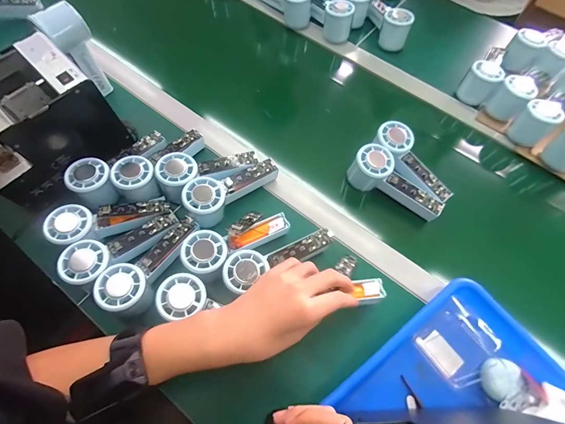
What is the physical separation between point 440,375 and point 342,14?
0.646 metres

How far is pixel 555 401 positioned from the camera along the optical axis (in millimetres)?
369

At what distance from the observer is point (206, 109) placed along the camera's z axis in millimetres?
1884

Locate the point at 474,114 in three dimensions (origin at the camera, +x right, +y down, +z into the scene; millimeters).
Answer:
(374, -190, 605)

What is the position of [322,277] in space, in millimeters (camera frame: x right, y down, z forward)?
(46, 75, 355)

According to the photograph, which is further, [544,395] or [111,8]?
[111,8]

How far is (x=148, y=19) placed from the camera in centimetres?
127.2

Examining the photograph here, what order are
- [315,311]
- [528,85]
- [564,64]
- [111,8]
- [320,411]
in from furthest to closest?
[111,8] → [564,64] → [528,85] → [315,311] → [320,411]

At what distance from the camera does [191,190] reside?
0.430 metres

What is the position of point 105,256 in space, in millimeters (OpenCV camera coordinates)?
(-225, 57, 394)

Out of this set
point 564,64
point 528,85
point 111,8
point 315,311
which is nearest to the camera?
point 315,311

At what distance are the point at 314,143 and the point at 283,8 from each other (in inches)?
66.01

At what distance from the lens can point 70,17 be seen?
464 millimetres

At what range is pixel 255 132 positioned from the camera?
212.0 cm

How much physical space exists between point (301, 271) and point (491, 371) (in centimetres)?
26.8

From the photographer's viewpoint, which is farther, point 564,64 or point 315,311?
point 564,64

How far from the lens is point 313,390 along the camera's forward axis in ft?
1.341

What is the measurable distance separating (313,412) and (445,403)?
0.206 metres

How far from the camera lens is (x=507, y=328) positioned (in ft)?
1.302

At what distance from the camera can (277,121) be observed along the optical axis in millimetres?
2044

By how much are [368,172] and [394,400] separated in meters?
0.302

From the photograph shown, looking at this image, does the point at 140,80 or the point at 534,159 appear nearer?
the point at 534,159

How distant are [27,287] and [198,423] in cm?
55.1
